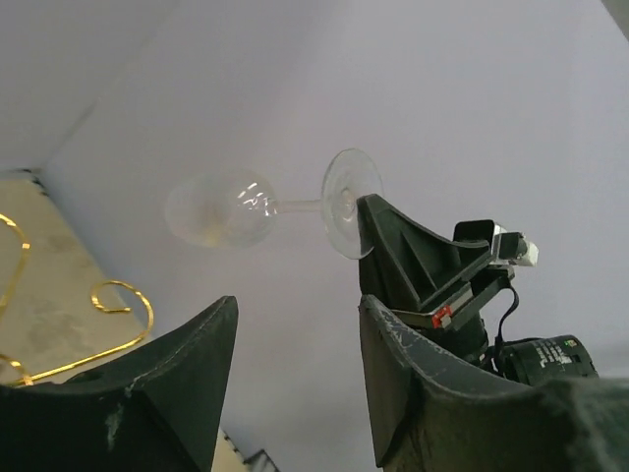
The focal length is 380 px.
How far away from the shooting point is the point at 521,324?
656mm

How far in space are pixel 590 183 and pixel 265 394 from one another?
0.666 meters

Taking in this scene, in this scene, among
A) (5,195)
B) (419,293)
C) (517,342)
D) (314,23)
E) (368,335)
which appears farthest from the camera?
(5,195)

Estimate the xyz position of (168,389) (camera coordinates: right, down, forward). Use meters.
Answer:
(-0.031, 0.031, 0.079)

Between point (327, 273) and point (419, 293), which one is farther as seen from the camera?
point (327, 273)

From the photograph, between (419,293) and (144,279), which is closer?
(419,293)

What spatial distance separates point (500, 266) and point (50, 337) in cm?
63.7

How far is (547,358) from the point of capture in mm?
280

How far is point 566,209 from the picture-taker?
60.5 centimetres

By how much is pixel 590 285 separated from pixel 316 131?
520 millimetres

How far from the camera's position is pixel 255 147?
0.659 metres

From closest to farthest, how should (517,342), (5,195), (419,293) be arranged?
1. (419,293)
2. (517,342)
3. (5,195)

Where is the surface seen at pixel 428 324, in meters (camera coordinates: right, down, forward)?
(0.070, 0.055, 0.244)

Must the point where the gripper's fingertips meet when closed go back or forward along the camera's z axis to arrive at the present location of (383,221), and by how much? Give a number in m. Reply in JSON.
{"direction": "forward", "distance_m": 0.104}

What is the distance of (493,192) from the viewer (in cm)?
61.3

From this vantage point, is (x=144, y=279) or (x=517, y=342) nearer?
(x=517, y=342)

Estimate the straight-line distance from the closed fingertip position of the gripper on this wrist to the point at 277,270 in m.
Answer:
0.536

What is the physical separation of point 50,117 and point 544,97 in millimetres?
830

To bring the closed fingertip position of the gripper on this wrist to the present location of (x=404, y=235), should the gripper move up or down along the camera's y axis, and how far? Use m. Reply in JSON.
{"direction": "up", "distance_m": 0.027}

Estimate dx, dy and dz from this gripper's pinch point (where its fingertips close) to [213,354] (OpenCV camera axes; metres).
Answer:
(-0.023, 0.009, -0.035)

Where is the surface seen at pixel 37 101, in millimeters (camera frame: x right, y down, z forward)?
(-471, -230, 632)

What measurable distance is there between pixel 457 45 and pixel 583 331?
516 millimetres

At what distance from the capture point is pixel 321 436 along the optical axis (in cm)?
71.7

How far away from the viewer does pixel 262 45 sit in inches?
24.76

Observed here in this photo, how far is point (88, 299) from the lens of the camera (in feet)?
2.216

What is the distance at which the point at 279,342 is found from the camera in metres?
0.701

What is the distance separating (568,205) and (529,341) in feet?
1.322
